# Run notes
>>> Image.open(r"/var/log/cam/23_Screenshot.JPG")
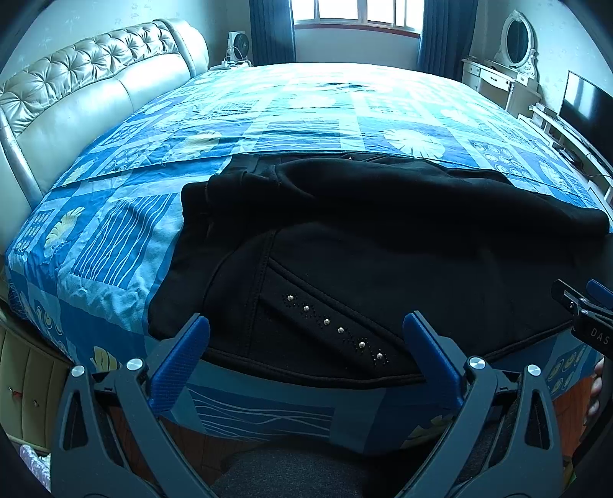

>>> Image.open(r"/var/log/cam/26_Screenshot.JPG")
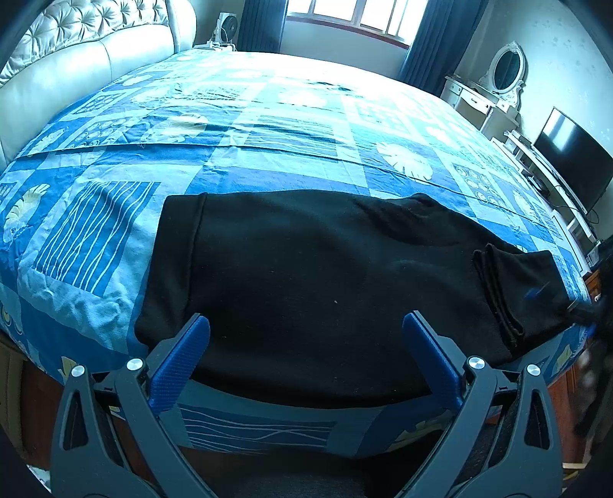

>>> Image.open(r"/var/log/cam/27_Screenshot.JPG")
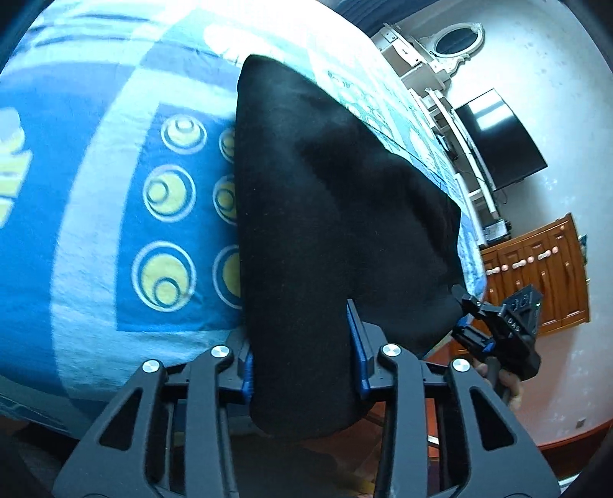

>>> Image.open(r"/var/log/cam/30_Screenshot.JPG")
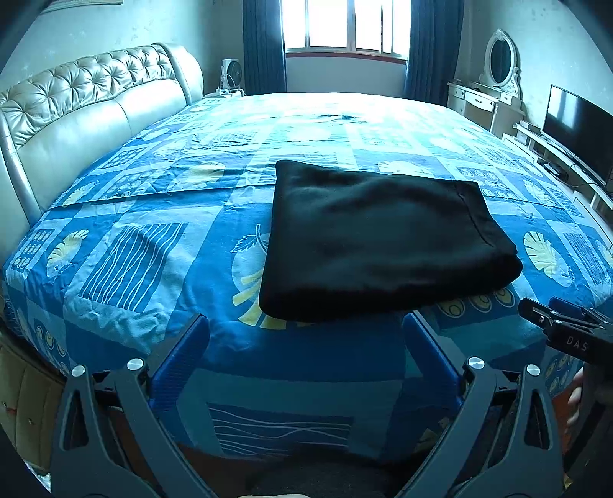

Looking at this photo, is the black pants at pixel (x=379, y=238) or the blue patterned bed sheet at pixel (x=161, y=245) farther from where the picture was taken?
Comparing the black pants at pixel (x=379, y=238) with the blue patterned bed sheet at pixel (x=161, y=245), the object at greater depth is the blue patterned bed sheet.
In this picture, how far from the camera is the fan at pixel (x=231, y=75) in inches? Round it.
The distance from the camera to the fan at pixel (x=231, y=75) is 79 inches.
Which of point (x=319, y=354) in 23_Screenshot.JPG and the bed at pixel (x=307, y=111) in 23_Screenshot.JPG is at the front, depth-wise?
From the camera's viewpoint, the closer of point (x=319, y=354) in 23_Screenshot.JPG and the bed at pixel (x=307, y=111) in 23_Screenshot.JPG is point (x=319, y=354) in 23_Screenshot.JPG.
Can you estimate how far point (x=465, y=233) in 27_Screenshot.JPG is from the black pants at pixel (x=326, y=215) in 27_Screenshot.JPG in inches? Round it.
The vector from the black pants at pixel (x=326, y=215) in 27_Screenshot.JPG to point (x=465, y=233) in 27_Screenshot.JPG has a length of 22 inches.
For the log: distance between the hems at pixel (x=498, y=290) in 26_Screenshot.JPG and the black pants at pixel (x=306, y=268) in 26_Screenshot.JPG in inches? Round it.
The 3D distance between the hems at pixel (x=498, y=290) in 26_Screenshot.JPG and the black pants at pixel (x=306, y=268) in 26_Screenshot.JPG comes to 9 inches.
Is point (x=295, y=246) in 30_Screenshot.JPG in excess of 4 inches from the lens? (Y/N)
Y.
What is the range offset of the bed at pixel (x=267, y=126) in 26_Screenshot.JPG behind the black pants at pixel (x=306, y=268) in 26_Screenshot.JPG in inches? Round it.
With the black pants at pixel (x=306, y=268) in 26_Screenshot.JPG set to zero depth, the bed at pixel (x=267, y=126) in 26_Screenshot.JPG sits at 8 inches.
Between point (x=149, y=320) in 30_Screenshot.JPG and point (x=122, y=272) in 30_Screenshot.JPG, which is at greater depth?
Of point (x=149, y=320) in 30_Screenshot.JPG and point (x=122, y=272) in 30_Screenshot.JPG, the camera is farther from point (x=122, y=272) in 30_Screenshot.JPG.
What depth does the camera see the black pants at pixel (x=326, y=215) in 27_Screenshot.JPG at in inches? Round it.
By my estimate, the black pants at pixel (x=326, y=215) in 27_Screenshot.JPG is 5 inches from the camera.
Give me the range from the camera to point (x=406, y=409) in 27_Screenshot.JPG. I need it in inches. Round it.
From where the picture was taken, point (x=406, y=409) in 27_Screenshot.JPG is about 2 inches away.
